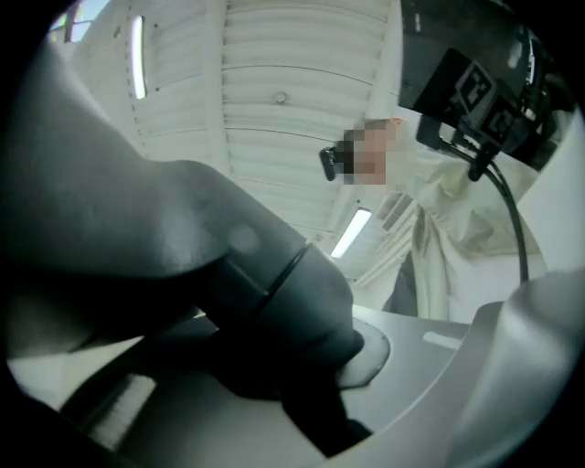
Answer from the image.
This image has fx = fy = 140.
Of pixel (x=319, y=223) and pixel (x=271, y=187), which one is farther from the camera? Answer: I'd go with pixel (x=319, y=223).
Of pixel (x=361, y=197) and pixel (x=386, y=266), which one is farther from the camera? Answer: I'd go with pixel (x=386, y=266).
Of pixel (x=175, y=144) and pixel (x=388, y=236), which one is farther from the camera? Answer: I'd go with pixel (x=388, y=236).
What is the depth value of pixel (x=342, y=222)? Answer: About 2.24 m.
